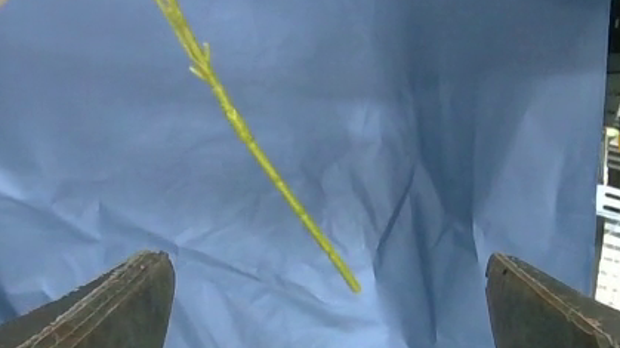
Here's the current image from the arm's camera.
The left/right displacement of the paper at pixel 423,102 relative to the tool tip is 6.7 centimeters to the right.
